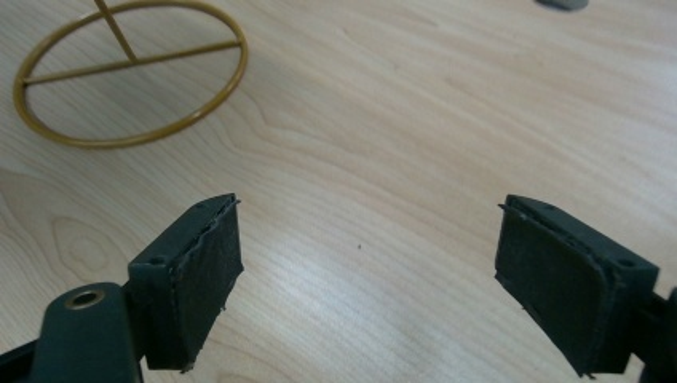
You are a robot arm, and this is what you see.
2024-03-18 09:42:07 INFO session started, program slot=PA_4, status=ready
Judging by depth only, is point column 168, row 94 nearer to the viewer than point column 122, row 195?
nope

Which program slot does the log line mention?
The log line gives the program slot as PA_4.

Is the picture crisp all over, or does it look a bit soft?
The picture looks a bit soft, without much crisp detail in the wood grain.

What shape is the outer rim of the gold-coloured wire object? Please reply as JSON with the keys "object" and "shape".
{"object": "gold-coloured wire object", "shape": "round"}

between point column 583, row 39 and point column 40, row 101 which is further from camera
Point column 583, row 39 is further.

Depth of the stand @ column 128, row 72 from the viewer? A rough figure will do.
Somewhere near 25cm.

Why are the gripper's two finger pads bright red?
They aren't red; they're black.

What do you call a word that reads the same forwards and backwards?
A word that reads the same in both directions is called a palindrome.

